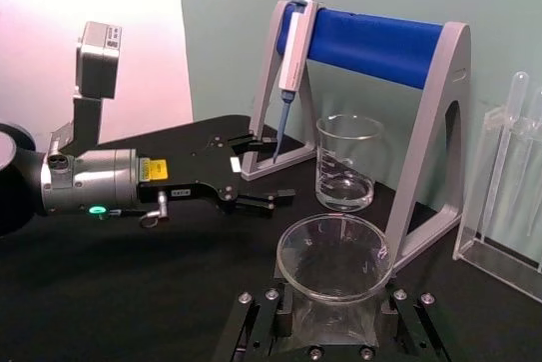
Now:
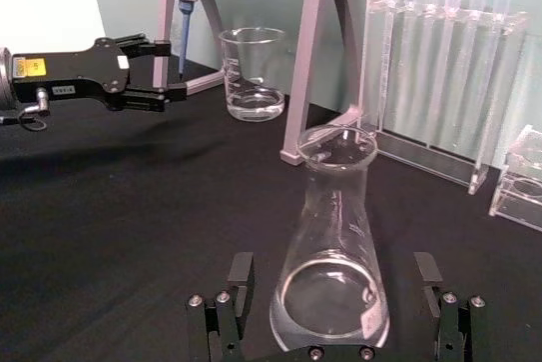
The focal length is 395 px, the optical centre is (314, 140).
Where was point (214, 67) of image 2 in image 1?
[300, 140]
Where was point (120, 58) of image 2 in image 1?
[233, 160]
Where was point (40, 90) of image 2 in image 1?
[161, 194]
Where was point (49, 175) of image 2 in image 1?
[148, 260]
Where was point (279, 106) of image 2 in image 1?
[369, 197]
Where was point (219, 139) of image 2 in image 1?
hidden
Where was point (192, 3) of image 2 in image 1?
[294, 93]
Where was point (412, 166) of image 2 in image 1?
[520, 291]
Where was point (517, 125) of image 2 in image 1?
out of view
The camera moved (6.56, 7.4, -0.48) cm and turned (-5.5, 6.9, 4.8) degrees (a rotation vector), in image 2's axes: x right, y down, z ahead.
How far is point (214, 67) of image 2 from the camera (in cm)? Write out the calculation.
In image 1: (300, 140)
Lens distortion: small
With the camera's turn undone = (300, 140) rotated by (5.5, -6.9, -4.8) degrees = (250, 105)
Shift in y = 105 − 67 = 38 px
Pixels from centre = 105 − 140 = -35 px
Depth = (focal length × move down − pixels from centre × move ahead) ÷ shift = (395 × 7.4 − (-35) × (-0.48)) ÷ 38 = (2923 − 16.8) ÷ 38 = 2906.2 ÷ 38 = 76.5 cm
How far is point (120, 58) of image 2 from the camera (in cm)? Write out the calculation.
In image 1: (233, 160)
Lens distortion: small
With the camera's turn undone = (233, 160) rotated by (5.5, -6.9, -4.8) degrees = (183, 131)
Shift in y = 131 − 58 = 73 px
Pixels from centre = 131 − 140 = -9 px
Depth = (focal length × move down − pixels from centre × move ahead) ÷ shift = (395 × 7.4 − (-9) × (-0.48)) ÷ 73 = (2923 − 4.32) ÷ 73 = 2918.68 ÷ 73 = 40.0 cm
